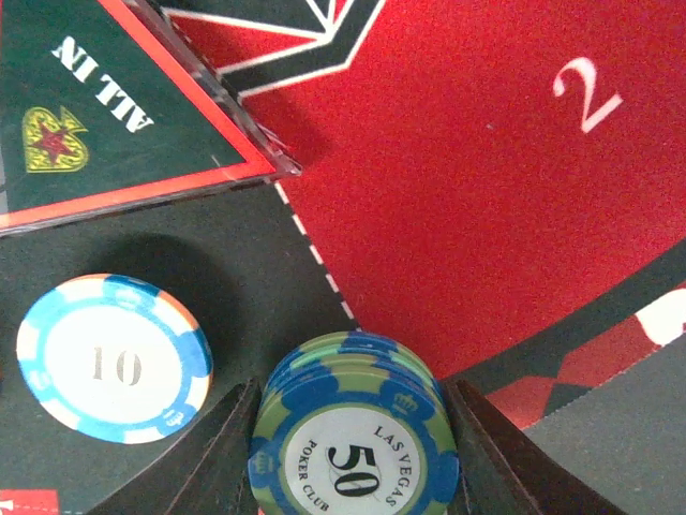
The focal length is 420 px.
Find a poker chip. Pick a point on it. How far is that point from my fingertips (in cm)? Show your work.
Where the fingertips would meet: at (350, 405), depth ≈ 9.6 cm
Poker chip: at (115, 358), depth ≈ 8.8 cm
Forward = object depth − fingertip depth = 8.8 − 9.6 = -0.8 cm
Right of the fingertips ≈ -5.0 cm
Down from the fingertips ≈ -1.2 cm
Distance = √(forward² + right² + down²) = √((-0.8)² + (-5.0)² + (-1.2)²) = 5.2 cm
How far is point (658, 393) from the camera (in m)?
0.106
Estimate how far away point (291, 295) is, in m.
0.097
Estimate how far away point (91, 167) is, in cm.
7.7
